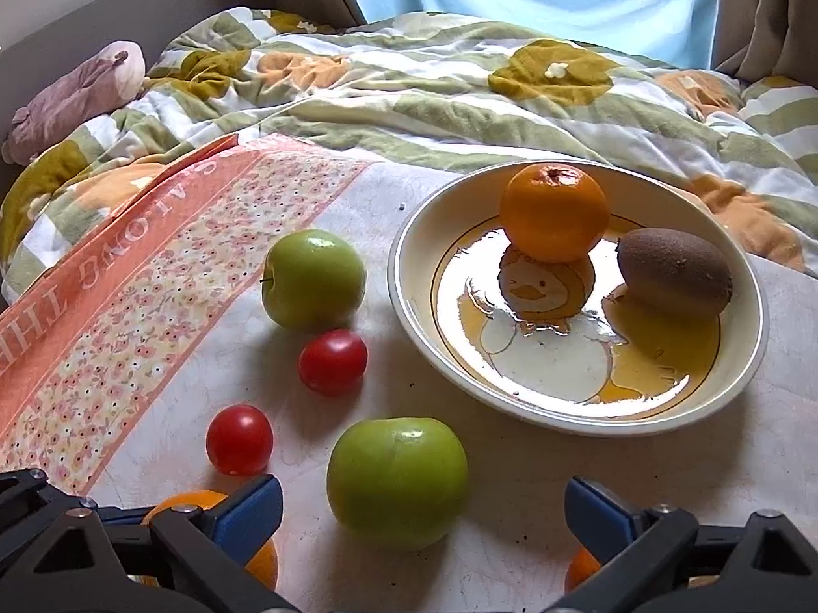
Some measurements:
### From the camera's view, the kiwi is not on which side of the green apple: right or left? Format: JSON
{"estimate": "left"}

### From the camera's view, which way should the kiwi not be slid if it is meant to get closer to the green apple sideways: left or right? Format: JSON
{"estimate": "right"}

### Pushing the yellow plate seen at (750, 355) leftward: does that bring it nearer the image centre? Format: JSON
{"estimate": "yes"}

